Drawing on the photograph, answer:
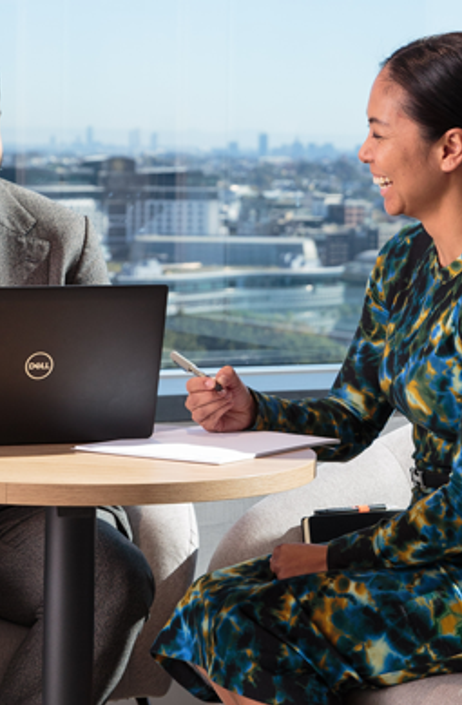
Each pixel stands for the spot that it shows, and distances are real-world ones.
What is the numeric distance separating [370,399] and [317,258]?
110 centimetres

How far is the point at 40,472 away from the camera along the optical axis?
177cm

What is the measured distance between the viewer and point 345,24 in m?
3.50

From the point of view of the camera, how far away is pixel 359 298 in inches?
141

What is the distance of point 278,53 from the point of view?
343cm

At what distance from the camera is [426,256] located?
7.77ft

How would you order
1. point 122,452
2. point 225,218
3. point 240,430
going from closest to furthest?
point 122,452
point 240,430
point 225,218

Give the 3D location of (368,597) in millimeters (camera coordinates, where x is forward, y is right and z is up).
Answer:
(2145, 185, -328)

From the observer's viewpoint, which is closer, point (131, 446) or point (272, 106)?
point (131, 446)

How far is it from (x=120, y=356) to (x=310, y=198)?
5.29 ft

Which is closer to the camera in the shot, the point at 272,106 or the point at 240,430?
the point at 240,430

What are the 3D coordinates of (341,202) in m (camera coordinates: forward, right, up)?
(3.56, 0.25, 0.34)

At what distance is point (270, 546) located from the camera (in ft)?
8.30

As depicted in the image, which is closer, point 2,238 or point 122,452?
point 122,452

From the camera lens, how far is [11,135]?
3233 mm

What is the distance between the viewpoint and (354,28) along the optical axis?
11.5ft

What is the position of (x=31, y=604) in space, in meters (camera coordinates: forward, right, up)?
(2.37, -0.30, -0.38)

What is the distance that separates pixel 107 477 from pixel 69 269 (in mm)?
890

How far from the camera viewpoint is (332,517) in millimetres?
2266

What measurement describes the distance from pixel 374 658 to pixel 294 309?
146 cm

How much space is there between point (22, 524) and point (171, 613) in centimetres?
27

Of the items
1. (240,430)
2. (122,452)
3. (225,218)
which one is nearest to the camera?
(122,452)

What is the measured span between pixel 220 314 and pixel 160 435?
1.28 m
